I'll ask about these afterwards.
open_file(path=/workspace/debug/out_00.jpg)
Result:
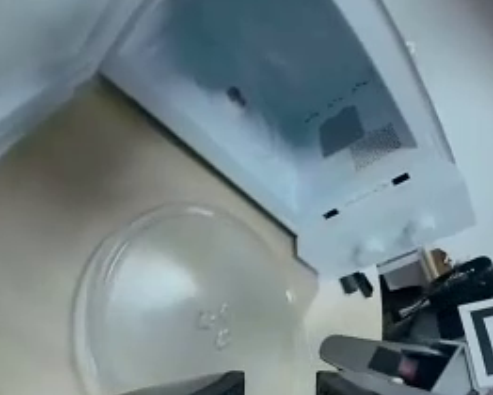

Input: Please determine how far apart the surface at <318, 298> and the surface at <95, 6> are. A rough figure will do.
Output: Approximately 45 cm.
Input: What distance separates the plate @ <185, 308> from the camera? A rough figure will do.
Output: Approximately 25 cm.
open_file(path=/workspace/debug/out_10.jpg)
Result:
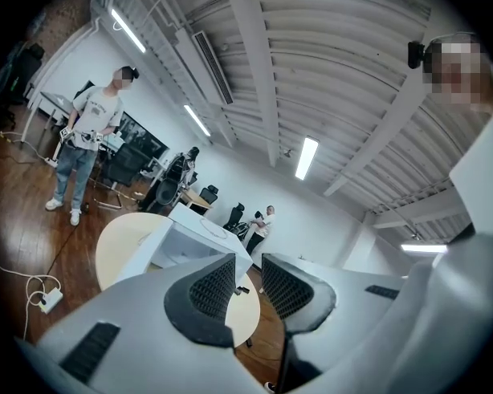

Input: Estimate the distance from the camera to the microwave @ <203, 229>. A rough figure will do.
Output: Approximately 56 cm.
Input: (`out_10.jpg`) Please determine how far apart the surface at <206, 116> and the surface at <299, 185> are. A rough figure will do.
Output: Approximately 345 cm.
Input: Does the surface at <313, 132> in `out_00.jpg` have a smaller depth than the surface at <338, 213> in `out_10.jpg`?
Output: Yes.
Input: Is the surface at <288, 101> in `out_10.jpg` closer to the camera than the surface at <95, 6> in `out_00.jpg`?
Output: No.
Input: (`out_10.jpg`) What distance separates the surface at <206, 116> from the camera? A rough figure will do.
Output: Approximately 320 cm.
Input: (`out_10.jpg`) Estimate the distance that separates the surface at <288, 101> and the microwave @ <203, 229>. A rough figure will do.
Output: Approximately 227 cm.
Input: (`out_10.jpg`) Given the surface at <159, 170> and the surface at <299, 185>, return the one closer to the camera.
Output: The surface at <299, 185>.
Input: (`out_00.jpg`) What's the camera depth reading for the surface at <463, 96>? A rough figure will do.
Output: Approximately 226 cm.
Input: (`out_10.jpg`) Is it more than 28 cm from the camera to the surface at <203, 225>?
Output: Yes.
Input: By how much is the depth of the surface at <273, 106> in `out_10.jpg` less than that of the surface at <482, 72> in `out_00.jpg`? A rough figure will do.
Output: 32 cm.
